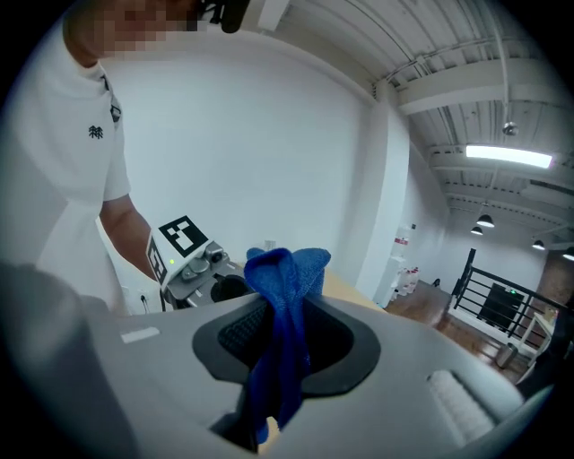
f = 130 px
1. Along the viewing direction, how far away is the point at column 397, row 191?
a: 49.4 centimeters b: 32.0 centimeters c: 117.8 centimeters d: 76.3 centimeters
c
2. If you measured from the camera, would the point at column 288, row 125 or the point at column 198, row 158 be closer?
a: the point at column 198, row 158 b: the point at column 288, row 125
a
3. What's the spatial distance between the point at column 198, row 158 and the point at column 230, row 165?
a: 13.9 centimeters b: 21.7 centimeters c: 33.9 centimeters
b
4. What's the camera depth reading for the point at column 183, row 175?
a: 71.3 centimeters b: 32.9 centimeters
a
